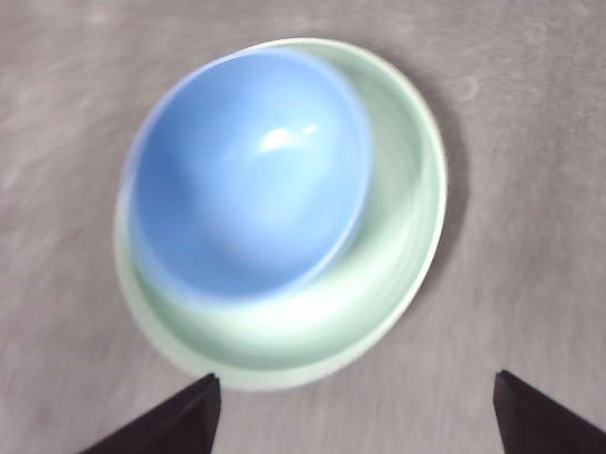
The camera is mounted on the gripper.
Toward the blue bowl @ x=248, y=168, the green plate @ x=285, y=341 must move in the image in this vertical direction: up.
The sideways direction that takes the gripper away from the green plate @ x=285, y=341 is right.
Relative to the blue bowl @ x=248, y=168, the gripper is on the right.
